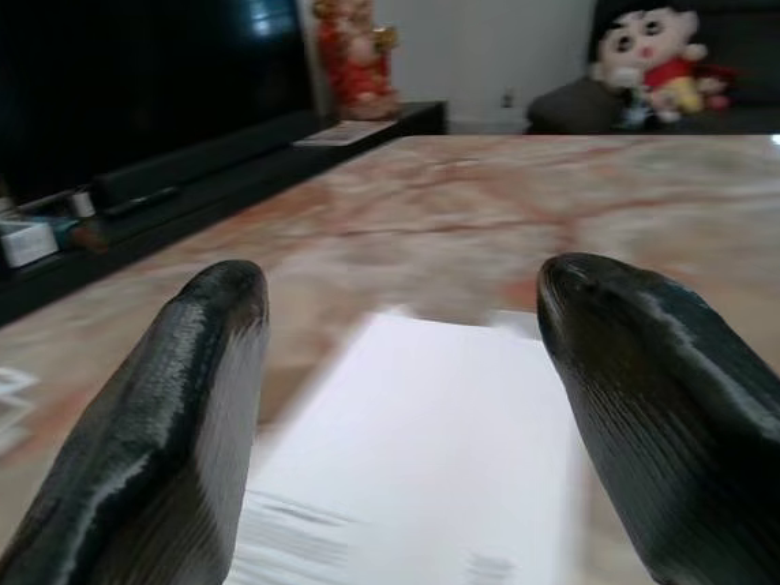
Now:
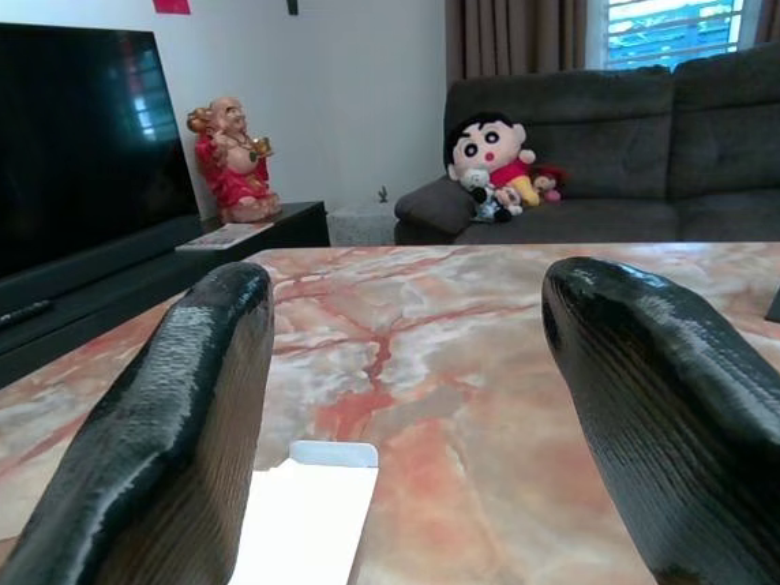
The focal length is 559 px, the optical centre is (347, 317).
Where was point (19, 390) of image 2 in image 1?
[180, 253]
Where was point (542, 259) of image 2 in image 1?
[747, 149]
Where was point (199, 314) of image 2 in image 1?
on the gripper
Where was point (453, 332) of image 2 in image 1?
[651, 219]
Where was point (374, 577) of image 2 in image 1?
hidden
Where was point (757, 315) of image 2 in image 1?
out of view
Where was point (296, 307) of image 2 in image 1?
[454, 190]
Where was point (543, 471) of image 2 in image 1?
out of view
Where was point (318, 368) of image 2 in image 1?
[494, 247]
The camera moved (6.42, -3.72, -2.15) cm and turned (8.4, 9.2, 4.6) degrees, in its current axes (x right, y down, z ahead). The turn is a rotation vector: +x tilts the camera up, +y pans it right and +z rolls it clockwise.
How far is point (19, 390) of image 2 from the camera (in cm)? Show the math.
Match in image 1: (180, 253)
Lens distortion: small
Corrected for the turn = (180, 253) rotated by (-8.4, -9.2, -4.6) degrees = (76, 352)
Shift in x = 76 - 19 = 57 px
Pixels from centre = 76 - 347 = -271 px
Depth = (focal length * move right - pixels from centre * move ahead) / shift = (559 * 6.42 - (-271) * (-2.15)) / 57 = (3588.78 - 582.65) / 57 = 3006.13 / 57 = 52.7 cm
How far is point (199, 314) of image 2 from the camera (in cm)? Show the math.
Match in image 1: it moves with the camera, so can't triangulate
Depth by eye ~ 7.1 cm
